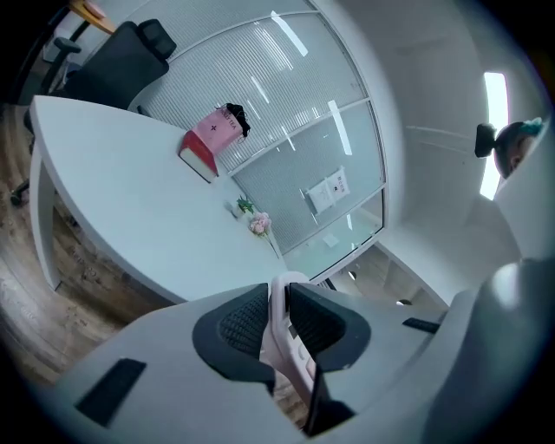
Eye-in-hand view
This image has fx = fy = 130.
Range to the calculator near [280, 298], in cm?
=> 10.4 cm
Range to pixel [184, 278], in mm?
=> 172 mm
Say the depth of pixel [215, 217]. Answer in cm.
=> 39.9 cm
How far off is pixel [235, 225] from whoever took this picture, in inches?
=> 20.2 in
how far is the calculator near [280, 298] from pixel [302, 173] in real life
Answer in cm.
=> 123.5 cm
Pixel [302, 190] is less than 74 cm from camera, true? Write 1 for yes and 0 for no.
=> 0
